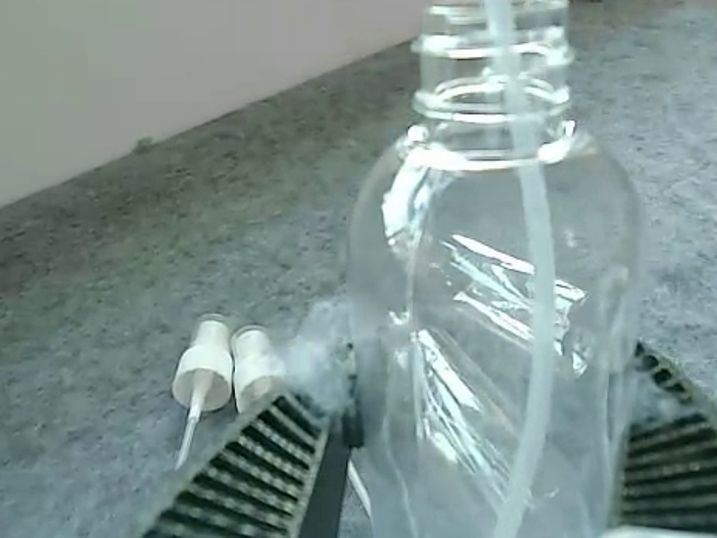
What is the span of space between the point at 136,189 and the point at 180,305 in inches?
5.23

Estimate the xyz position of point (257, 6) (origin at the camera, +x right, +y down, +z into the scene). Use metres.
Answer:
(-0.074, -0.192, 0.513)

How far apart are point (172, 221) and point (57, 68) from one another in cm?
12.9

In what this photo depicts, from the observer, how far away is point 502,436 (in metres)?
0.104

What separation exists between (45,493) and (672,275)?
276 mm

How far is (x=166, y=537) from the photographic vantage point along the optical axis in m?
0.087

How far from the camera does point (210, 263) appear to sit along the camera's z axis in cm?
37.3

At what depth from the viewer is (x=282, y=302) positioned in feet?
1.115

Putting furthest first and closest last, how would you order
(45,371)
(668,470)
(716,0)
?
(716,0)
(45,371)
(668,470)

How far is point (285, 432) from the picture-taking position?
110 mm

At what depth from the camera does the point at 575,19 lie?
606 millimetres

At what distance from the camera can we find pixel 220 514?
3.67 inches

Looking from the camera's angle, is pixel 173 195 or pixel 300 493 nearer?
pixel 300 493

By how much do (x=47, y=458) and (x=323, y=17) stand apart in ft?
1.291

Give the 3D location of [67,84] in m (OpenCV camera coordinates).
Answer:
(-0.183, -0.117, 0.452)

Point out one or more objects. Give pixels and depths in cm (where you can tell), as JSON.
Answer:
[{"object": "thin dip tube", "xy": [541, 269], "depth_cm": 9.6}, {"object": "clear bottle", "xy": [493, 282]}]

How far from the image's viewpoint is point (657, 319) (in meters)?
0.293

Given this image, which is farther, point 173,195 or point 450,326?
point 173,195
